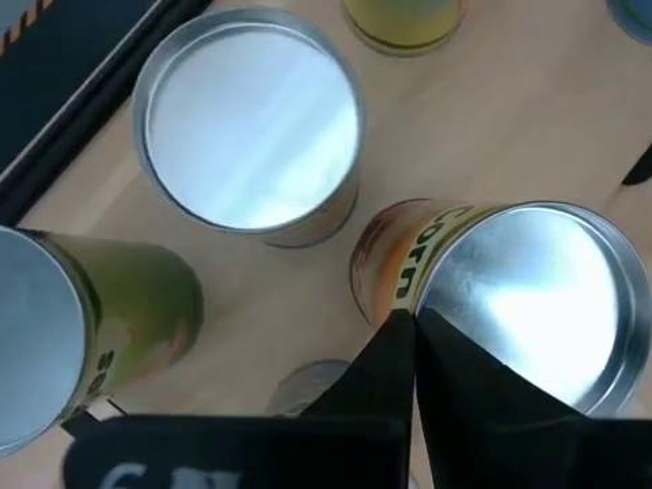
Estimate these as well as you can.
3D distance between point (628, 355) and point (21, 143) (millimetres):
445
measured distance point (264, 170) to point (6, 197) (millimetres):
349
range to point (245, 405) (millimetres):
224
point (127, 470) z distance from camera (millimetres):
38
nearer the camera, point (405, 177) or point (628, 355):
point (628, 355)
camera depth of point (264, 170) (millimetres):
131
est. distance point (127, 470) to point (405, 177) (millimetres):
203
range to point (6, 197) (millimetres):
383
